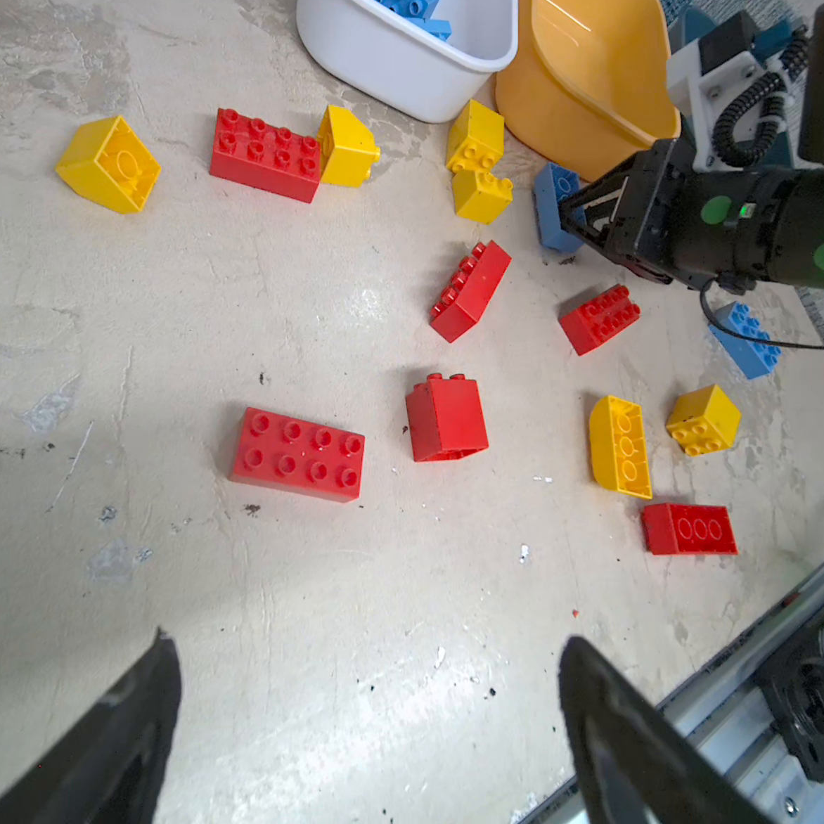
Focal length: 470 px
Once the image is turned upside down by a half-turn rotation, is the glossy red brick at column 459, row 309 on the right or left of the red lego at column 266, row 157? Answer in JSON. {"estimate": "left"}
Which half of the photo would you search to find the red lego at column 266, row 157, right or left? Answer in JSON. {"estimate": "left"}
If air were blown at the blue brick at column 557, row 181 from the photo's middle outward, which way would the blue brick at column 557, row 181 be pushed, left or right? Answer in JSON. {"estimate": "right"}
